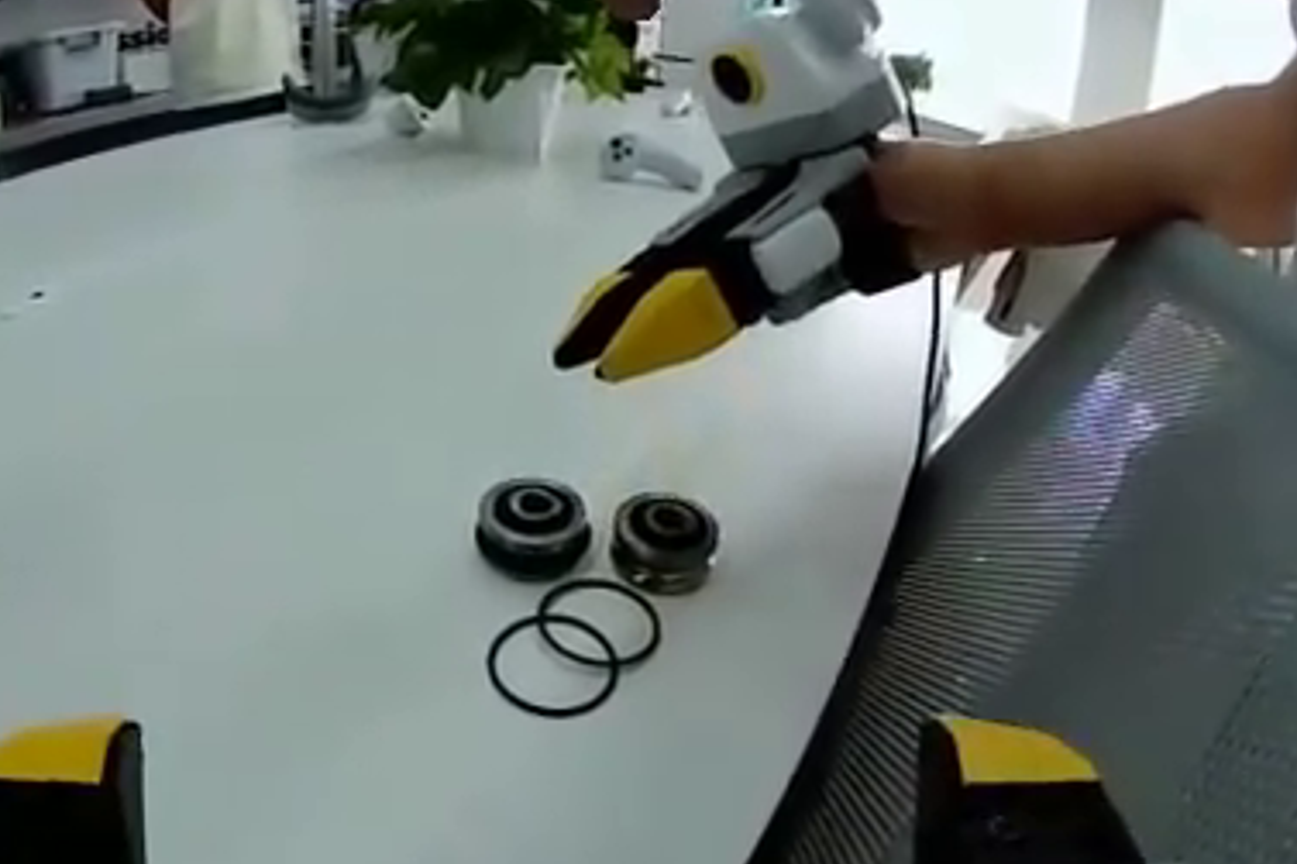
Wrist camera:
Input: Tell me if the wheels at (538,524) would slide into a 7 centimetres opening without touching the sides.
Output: Yes.
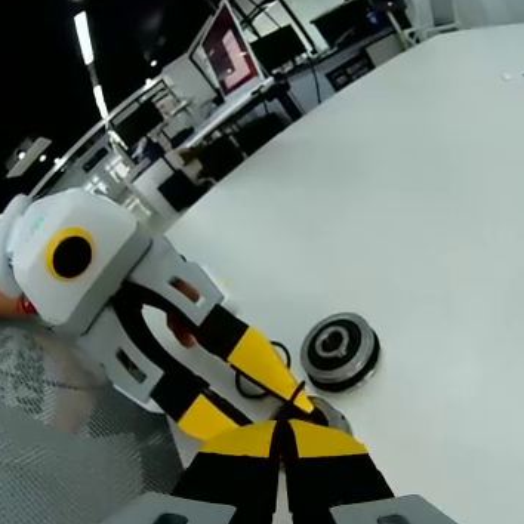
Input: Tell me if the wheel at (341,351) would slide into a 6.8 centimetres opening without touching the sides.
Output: Yes.
